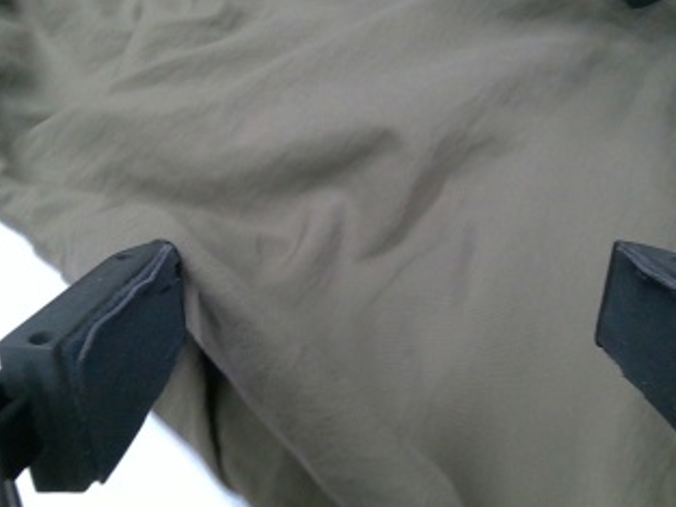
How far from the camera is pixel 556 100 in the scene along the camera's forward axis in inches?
8.52

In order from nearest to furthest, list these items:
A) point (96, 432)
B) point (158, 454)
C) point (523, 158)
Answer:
point (96, 432) < point (158, 454) < point (523, 158)

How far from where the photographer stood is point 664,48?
0.749ft

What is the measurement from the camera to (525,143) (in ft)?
0.679

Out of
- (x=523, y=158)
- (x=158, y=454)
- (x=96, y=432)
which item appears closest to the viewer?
(x=96, y=432)

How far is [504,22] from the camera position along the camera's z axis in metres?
0.241

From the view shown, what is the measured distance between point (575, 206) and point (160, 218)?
170 mm

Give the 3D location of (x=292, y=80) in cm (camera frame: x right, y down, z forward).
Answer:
(-2.2, -8.5, 23.0)

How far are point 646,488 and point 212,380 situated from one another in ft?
0.462

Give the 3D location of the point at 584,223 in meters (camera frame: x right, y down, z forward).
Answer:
(0.101, -0.012, 0.187)

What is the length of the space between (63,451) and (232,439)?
0.091 metres

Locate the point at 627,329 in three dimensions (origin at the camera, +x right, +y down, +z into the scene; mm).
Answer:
(54, 14, 84)

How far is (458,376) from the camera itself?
6.36 inches

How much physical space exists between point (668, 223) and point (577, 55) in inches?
3.85

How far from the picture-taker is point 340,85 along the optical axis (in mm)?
228

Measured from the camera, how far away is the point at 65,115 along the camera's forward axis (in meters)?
0.230

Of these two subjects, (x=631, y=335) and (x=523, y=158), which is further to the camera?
(x=523, y=158)

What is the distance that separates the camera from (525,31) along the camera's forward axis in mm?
239

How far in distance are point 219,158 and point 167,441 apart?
11.6cm

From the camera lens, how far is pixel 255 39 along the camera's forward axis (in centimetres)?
25.1

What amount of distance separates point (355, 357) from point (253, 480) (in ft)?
0.169

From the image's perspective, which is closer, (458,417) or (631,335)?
(631,335)
